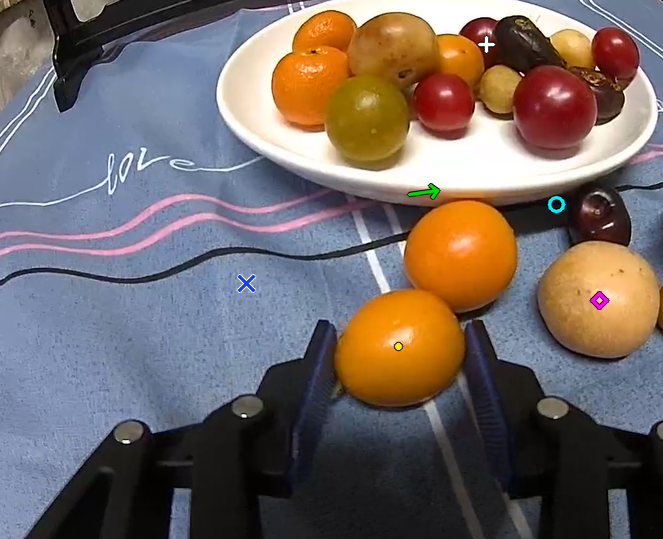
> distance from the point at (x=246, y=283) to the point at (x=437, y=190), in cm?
Roughly 7.8 cm
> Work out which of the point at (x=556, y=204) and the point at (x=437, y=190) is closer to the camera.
The point at (x=437, y=190)
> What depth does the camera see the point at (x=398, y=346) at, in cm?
Roughly 10.8 cm
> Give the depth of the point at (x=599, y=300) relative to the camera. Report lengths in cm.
Roughly 10.7 cm
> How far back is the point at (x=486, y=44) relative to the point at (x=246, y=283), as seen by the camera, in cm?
Roughly 4.3 cm
